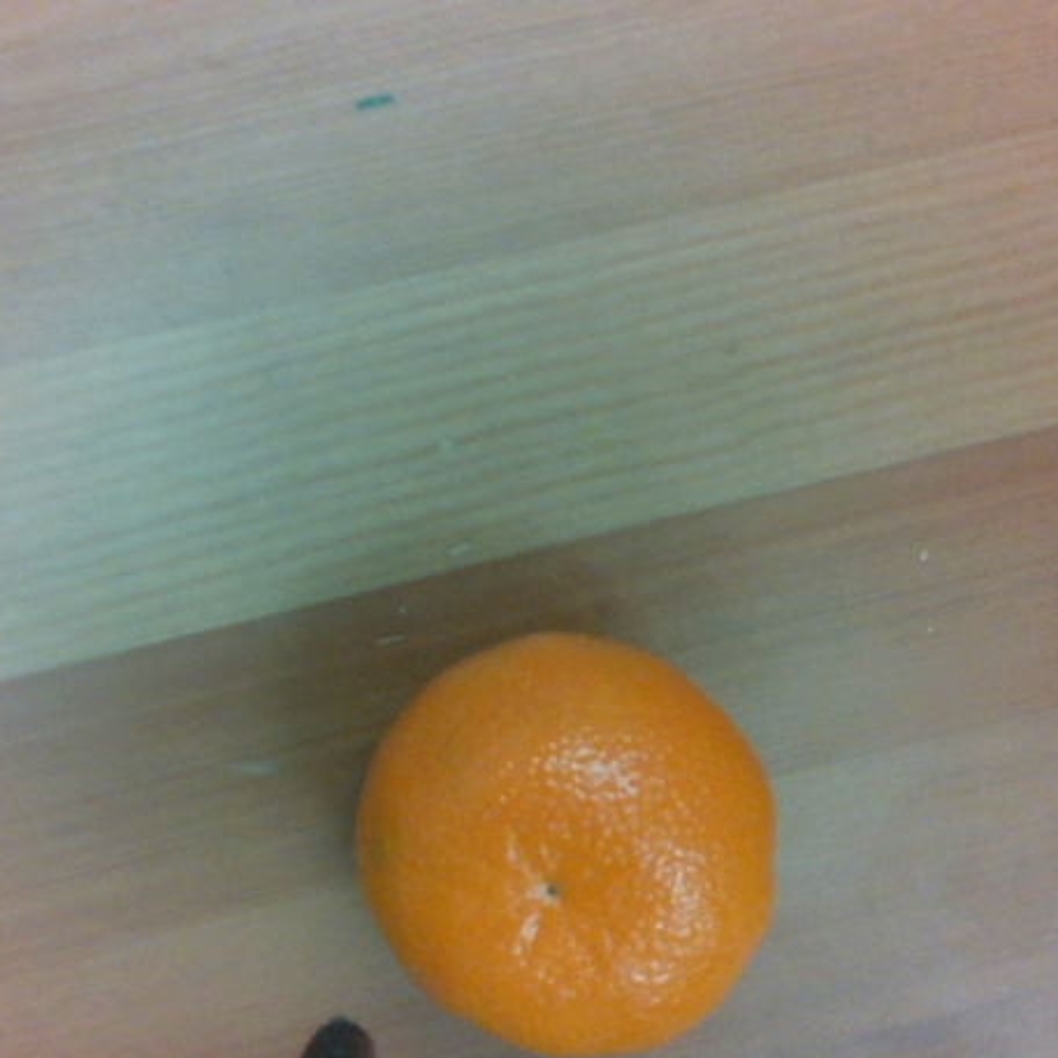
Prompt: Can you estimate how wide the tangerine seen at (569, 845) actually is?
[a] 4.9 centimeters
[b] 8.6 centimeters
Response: [a] 4.9 centimeters

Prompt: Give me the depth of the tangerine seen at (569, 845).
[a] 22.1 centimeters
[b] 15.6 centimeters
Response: [b] 15.6 centimeters

